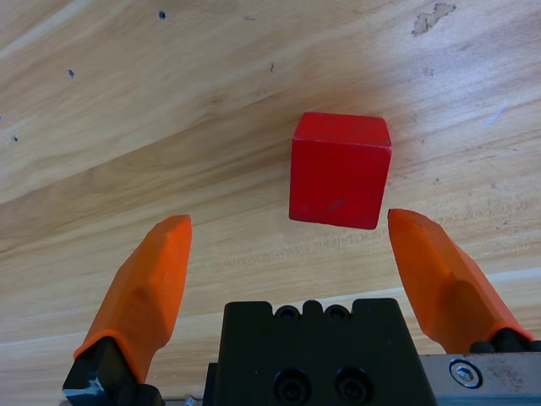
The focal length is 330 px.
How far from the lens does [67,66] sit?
0.183 metres

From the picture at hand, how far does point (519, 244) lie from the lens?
18.0 cm

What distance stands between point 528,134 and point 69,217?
11.26 inches

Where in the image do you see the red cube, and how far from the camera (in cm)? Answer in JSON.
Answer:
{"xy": [340, 171], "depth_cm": 13.6}

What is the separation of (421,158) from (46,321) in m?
0.366

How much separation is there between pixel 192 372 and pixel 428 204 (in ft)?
0.874

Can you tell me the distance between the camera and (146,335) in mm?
94

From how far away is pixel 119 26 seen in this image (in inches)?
6.54

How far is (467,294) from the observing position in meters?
0.090

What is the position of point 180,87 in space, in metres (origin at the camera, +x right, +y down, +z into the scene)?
(-0.047, -0.063, 0.176)

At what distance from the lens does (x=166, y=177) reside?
0.679ft

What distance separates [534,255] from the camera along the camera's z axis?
18.2 cm

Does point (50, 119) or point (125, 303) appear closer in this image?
point (125, 303)

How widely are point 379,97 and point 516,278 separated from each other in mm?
136

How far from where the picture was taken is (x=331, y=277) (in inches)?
8.69

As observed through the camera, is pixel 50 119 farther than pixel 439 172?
Yes

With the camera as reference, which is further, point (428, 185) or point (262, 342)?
point (428, 185)

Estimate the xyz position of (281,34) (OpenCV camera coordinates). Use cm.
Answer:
(0.6, -7.9, 15.2)
